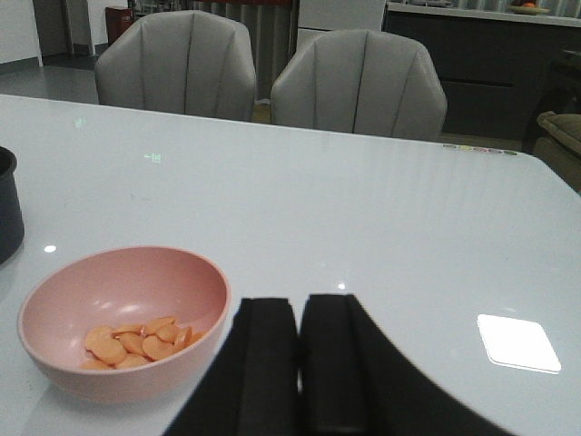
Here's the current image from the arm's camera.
I need the actual distance from the spot at <336, 113> to the spot at <36, 235>, not the on-screen one. In m, please. Answer in a sentence.
Measured point to point, the spot at <336, 113> and the spot at <36, 235> are 0.950m apart.
I need the actual distance from the spot at <512, 180> to the spot at <132, 387>, not the on-screen one. In m, please. Answer in a sentence.
Measured point to point, the spot at <512, 180> and the spot at <132, 387> are 0.658m apart.
I need the actual distance from the spot at <251, 97> to the spot at <192, 214>, not the on-screen one. In m, please. Answer in a sentence.
Measured point to point, the spot at <251, 97> and the spot at <192, 214> are 0.771m apart.
I want to know how far the spot at <224, 48> is from the camera. In m, please. Answer in a sentence.
In this image, the depth of the spot at <224, 48> is roughly 1.302m.
